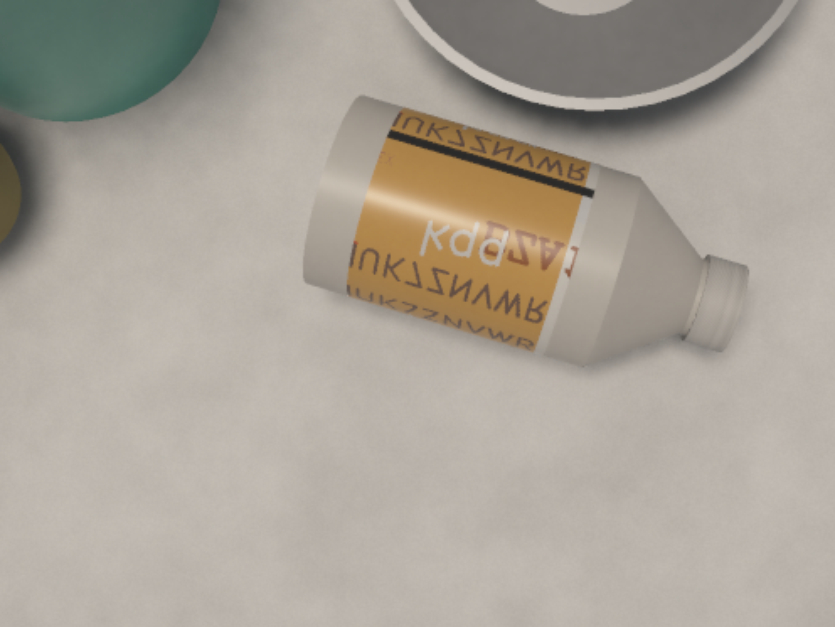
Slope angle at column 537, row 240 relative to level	2 deg
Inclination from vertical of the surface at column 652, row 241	49 deg
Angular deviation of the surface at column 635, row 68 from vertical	42 deg
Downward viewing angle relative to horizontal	85 deg
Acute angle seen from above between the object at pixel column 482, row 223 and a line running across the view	17 deg
